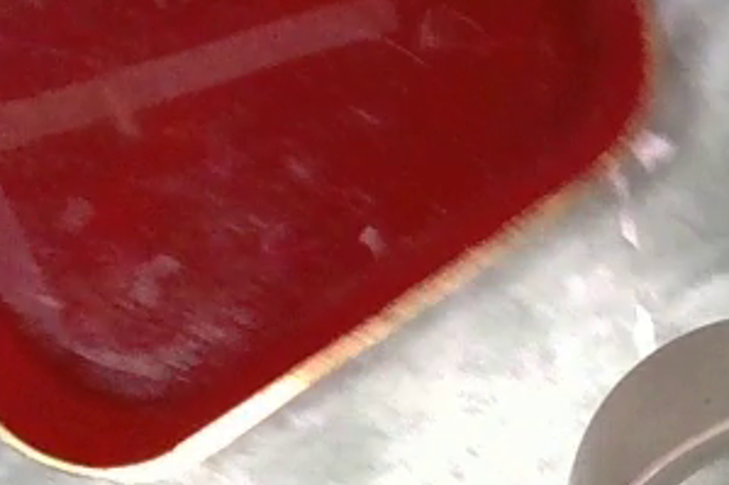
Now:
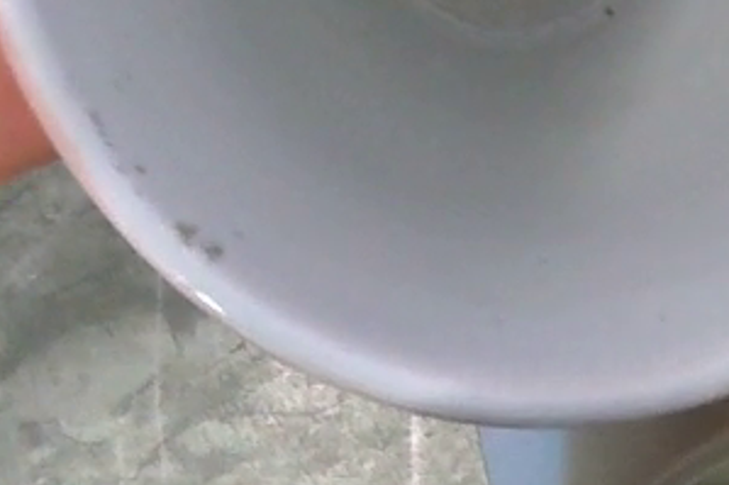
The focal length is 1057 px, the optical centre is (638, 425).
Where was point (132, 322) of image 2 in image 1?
out of view
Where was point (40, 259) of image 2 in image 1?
out of view
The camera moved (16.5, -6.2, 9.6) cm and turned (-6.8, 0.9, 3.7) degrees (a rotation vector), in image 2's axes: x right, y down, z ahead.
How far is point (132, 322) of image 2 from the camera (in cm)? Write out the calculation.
Match in image 1: out of view, so can't triangulate
Depth ≈ 16.2 cm
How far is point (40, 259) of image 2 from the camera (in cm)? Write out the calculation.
Match in image 1: out of view, so can't triangulate
Depth ≈ 15.5 cm
